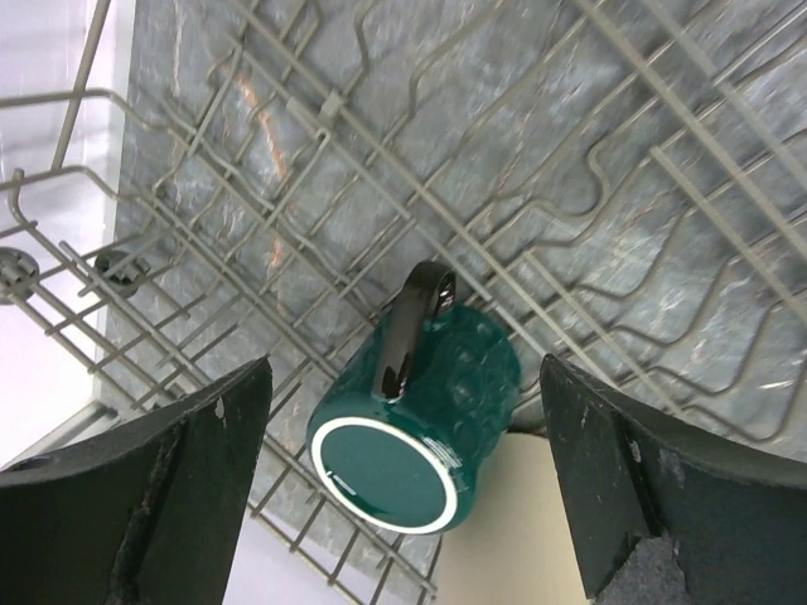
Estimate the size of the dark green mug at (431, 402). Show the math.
True size ≈ 11.5 cm
Edge pixels: (354, 513), (490, 319)
Size in pixels = √((490 − 354)² + (513 − 319)²) = 237 px
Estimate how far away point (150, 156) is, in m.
0.30
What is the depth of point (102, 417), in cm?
49.3
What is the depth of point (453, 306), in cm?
25.3
